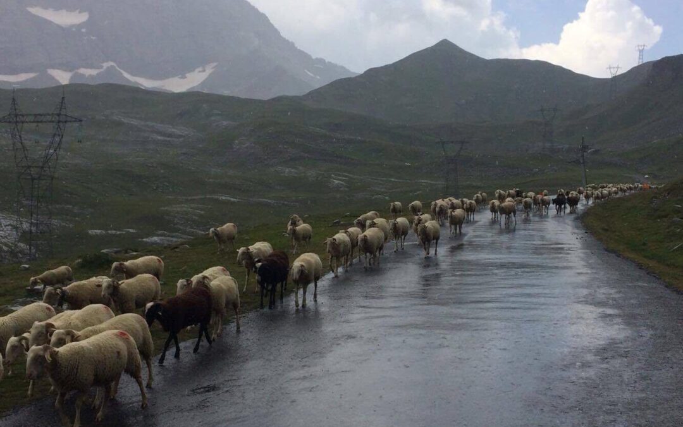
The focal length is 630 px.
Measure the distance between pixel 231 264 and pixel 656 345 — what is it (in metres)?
24.3

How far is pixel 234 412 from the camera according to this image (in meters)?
14.2

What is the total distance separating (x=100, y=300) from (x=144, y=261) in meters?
5.88

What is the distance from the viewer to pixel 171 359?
18.5 m

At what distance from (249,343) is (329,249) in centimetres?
1252

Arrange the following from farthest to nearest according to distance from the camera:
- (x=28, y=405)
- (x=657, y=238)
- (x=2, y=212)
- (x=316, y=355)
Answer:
(x=2, y=212), (x=657, y=238), (x=316, y=355), (x=28, y=405)

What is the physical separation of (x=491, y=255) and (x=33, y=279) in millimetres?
25224

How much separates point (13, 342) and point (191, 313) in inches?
188

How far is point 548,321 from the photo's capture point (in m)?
21.5

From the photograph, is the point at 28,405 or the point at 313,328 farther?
the point at 313,328

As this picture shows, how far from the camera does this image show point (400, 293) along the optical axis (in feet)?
89.7

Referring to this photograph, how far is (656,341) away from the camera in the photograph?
60.8 feet

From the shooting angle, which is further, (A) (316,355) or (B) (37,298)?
(B) (37,298)

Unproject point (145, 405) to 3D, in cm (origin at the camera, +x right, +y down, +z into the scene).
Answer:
(-459, 448, 1469)

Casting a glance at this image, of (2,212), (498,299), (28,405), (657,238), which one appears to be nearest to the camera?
(28,405)

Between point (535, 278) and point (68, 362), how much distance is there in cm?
2232

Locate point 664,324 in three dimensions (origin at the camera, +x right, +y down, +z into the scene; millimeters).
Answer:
(10487, 3608, 20375)

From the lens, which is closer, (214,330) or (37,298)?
(214,330)

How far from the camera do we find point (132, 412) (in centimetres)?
1441

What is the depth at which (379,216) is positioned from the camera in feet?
198

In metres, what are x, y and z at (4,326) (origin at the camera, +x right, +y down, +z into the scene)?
(-10.05, 3.38, 18.75)

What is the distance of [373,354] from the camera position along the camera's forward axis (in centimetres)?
1838

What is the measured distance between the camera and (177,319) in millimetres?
18500
